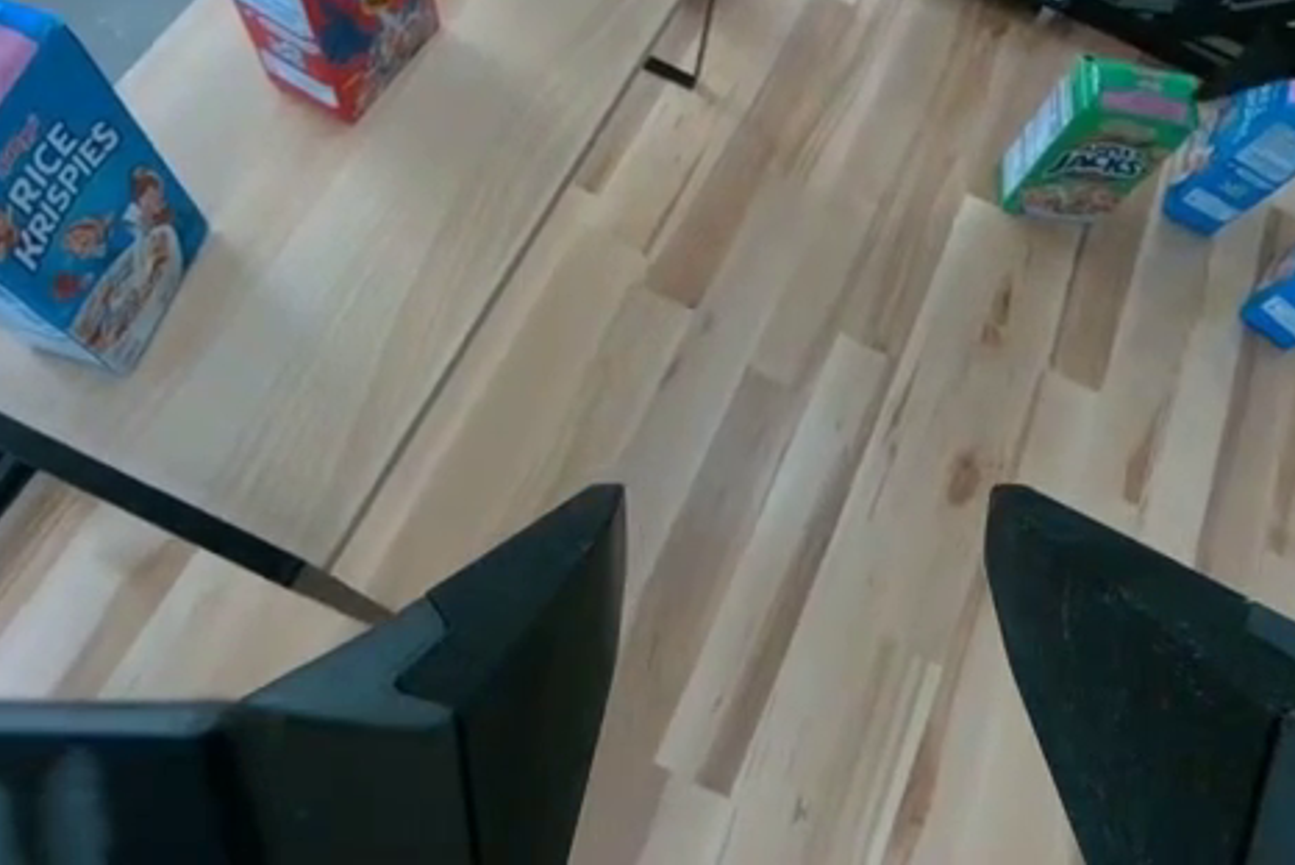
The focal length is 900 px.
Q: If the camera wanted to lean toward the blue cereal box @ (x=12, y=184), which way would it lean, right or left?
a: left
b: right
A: a
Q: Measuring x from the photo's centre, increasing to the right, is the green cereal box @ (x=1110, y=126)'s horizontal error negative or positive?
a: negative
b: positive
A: b
